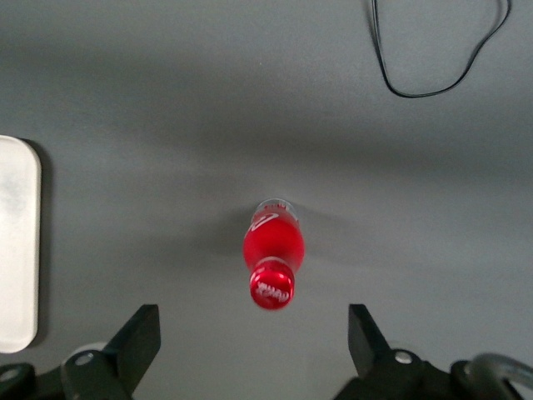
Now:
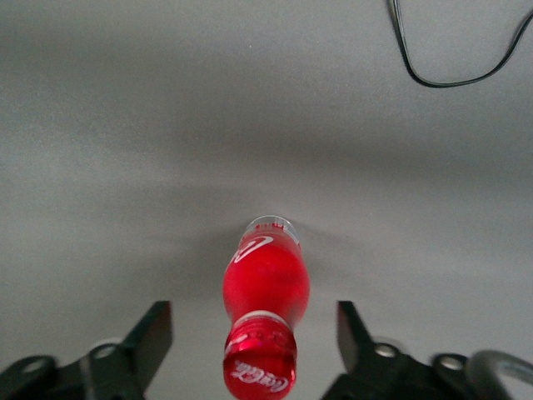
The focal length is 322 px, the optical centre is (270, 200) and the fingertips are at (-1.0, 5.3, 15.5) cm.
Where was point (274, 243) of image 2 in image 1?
[279, 218]
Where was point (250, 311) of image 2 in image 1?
[264, 257]
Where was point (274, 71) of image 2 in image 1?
[279, 83]
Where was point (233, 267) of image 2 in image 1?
[250, 233]
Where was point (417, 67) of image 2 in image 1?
[393, 81]
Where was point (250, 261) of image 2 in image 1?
[262, 230]
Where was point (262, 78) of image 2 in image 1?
[269, 89]
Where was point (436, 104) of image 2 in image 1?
[409, 111]
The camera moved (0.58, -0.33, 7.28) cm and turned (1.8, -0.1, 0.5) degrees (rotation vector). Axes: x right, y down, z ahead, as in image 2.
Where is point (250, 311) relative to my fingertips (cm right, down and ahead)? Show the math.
In image 1: (264, 257)
Lens distortion: small
Without the rotation = (264, 257) rotated by (-1.8, 0.1, -0.5) degrees = (265, 268)
Parallax in y = 268 - 311 = -43 px
Pixels from centre = 268 - 200 = 68 px
Depth = (focal length * move down - pixels from centre * move ahead) / parallax = (322 * (-0.33) - 68 * 7.28) / (-43) = (-106.26 - 495.04) / (-43) = -601.3 / (-43) = 14.0 cm
Right of the camera = (x - centre x) * depth / focal length = (250 - 270) * 14.0 / 322 = -0.9 cm
Down from the camera = (y - centre y) * depth / focal length = (311 - 200) * 14.0 / 322 = 4.8 cm
Offset = (right, down, depth) - fingertips = (-0.9, 4.8, 14.0) - (-1.0, 5.3, 15.5) = (0.1, -0.5, -1.5) cm
Between the fingers? yes
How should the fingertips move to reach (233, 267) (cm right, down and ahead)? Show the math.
In image 1: (250, 233)
Lens distortion: small
Without the rotation = (250, 233) rotated by (-1.8, 0.1, -0.5) degrees = (251, 243)
Parallax in y = 243 - 267 = -24 px
Pixels from centre = 243 - 200 = 43 px
Depth = (focal length * move down - pixels from centre * move ahead) / parallax = (322 * (-0.33) - 43 * 7.28) / (-24) = (-106.26 - 313.04) / (-24) = -419.3 / (-24) = 17.5 cm
Right of the camera = (x - centre x) * depth / focal length = (233 - 270) * 17.5 / 322 = -2.0 cm
Down from the camera = (y - centre y) * depth / focal length = (267 - 200) * 17.5 / 322 = 3.6 cm
Offset = (right, down, depth) - fingertips = (-2.0, 3.6, 17.5) - (-1.0, 5.3, 15.5) = (-1.0, -1.7, 2.0) cm
Between the fingers? no
